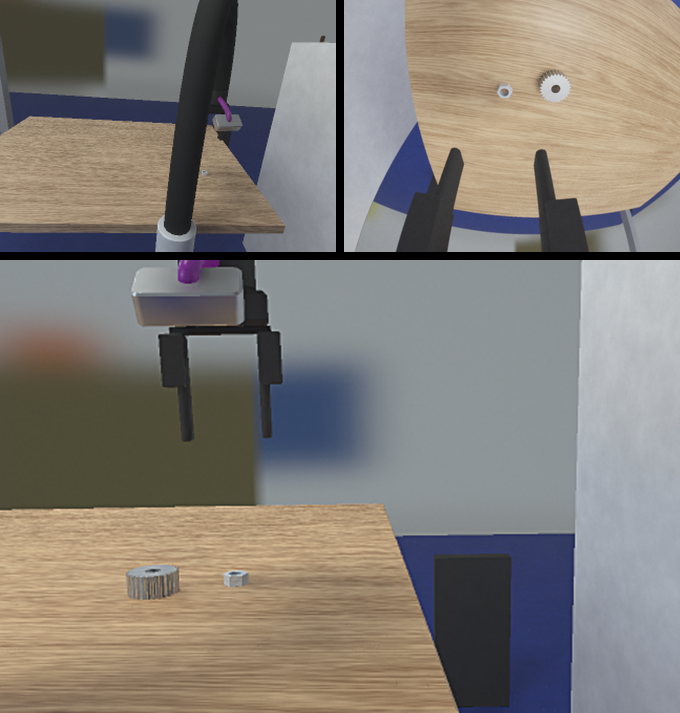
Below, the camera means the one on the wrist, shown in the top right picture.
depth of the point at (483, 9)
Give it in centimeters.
roughly 17 centimeters
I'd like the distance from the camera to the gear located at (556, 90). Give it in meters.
roughly 0.22 meters
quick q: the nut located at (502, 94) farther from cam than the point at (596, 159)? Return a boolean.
false
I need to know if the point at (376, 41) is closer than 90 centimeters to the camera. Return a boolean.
true
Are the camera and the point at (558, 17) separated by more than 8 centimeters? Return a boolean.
true
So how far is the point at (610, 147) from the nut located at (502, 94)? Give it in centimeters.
roughly 26 centimeters
